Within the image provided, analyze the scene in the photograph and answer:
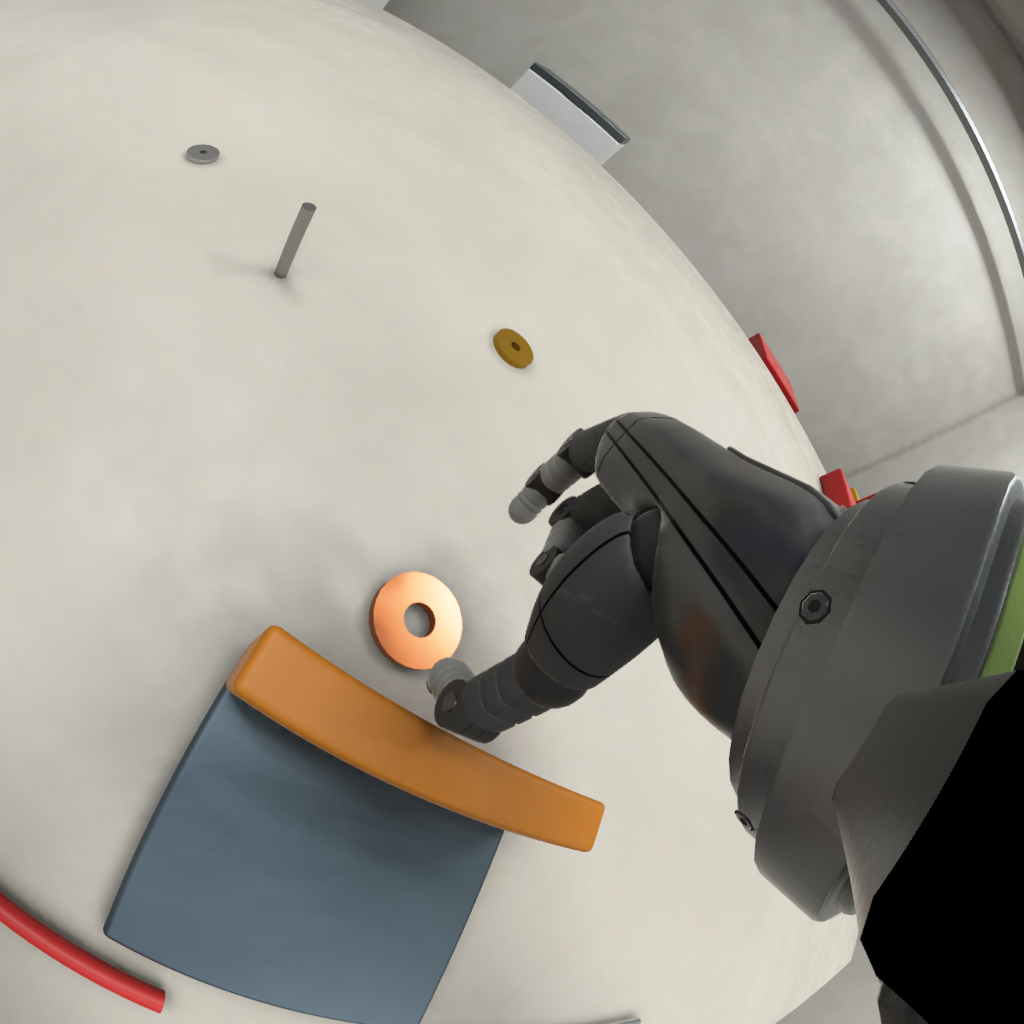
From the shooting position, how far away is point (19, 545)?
9.0 cm

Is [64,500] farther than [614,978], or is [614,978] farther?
[614,978]

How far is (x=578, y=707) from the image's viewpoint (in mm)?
235

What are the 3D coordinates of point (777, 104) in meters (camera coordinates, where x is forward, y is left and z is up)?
(1.552, -1.650, 2.532)

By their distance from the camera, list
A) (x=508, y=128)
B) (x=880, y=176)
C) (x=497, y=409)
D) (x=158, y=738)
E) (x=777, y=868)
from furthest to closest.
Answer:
(x=880, y=176) > (x=508, y=128) > (x=497, y=409) > (x=158, y=738) > (x=777, y=868)

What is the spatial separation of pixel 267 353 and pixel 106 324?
89 millimetres

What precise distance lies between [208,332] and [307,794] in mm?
209

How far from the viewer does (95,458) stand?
0.396ft

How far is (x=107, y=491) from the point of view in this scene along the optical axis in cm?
12.2

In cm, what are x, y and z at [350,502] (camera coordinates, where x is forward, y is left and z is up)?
(19.3, 7.4, 0.4)

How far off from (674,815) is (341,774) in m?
0.244

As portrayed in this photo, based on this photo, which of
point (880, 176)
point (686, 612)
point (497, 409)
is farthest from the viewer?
point (880, 176)

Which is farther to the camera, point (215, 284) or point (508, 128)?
point (508, 128)

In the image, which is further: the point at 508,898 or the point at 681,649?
the point at 508,898

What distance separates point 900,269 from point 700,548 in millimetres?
3689

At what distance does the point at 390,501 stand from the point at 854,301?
141.09 inches

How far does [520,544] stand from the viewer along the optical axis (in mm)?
251

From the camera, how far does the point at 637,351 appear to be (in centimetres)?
47.0

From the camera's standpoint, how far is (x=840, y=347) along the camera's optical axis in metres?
2.550

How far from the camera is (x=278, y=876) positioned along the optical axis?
10.6 centimetres

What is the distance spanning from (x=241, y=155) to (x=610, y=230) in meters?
0.599

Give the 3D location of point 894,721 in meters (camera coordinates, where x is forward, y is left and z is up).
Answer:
(0.020, -0.026, -0.014)

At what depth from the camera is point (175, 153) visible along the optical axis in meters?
0.172
